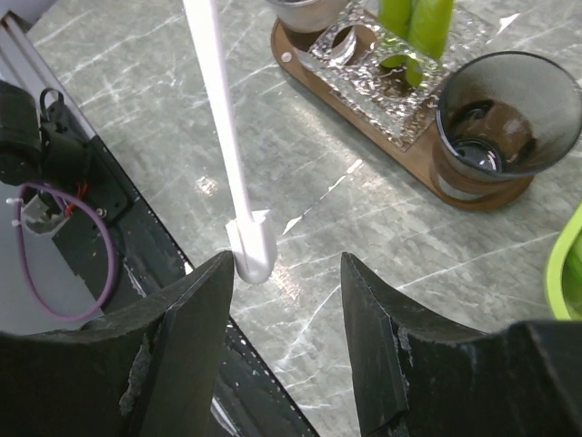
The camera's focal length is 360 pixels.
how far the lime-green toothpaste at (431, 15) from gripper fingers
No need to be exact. approx. 8 inches
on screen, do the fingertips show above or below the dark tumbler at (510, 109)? below
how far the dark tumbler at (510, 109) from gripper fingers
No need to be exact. approx. 8 inches
